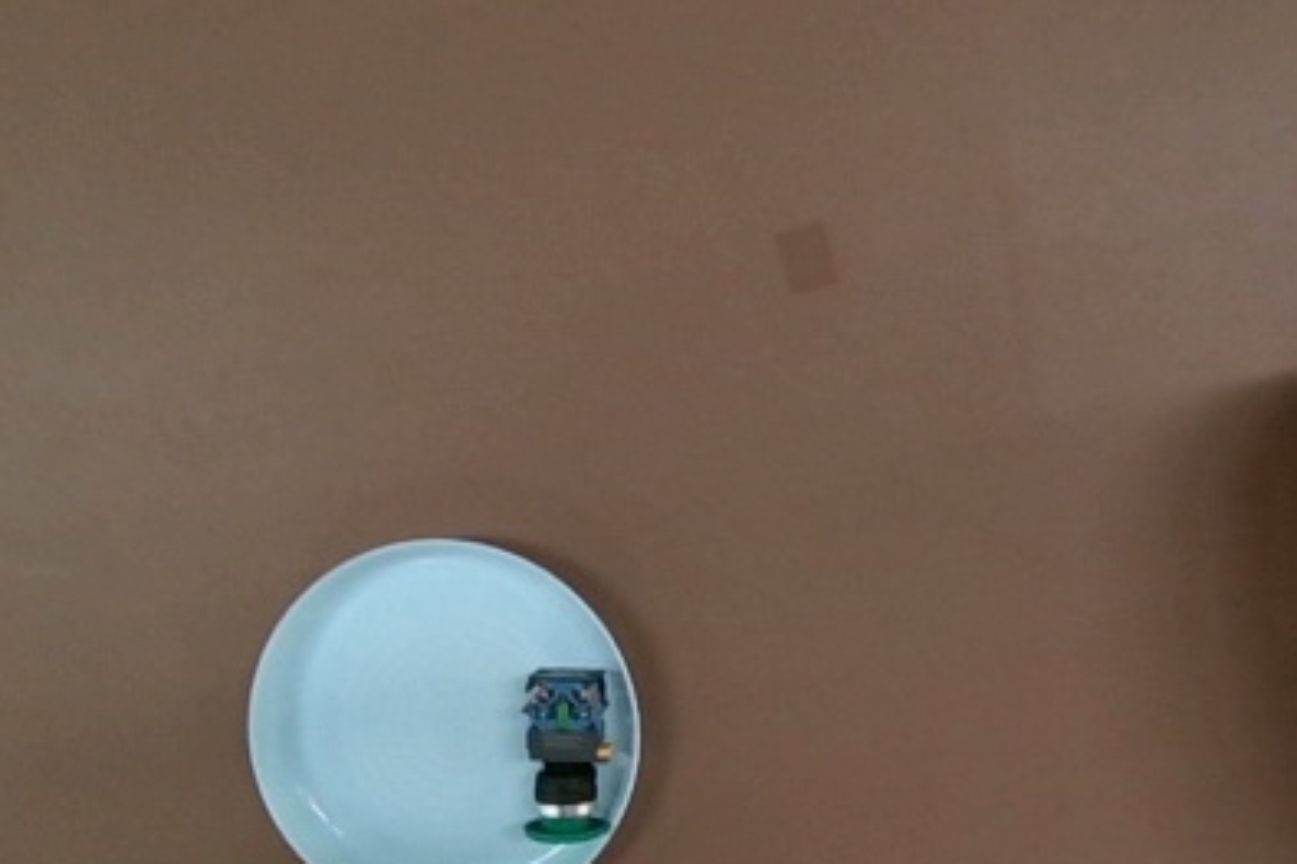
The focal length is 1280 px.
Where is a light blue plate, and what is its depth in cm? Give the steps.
Pixel: (389, 717)
Edge pixels: (251, 730), (638, 730)
Size in the image = 638 - 251 = 387 px
Real size ~ 18.4 cm
Depth = focal length * real size / size in the image = 1280 * 18.4 / 387 = 60.9 cm
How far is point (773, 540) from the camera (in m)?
0.608
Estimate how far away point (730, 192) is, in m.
0.593
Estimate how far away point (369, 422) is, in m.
0.603
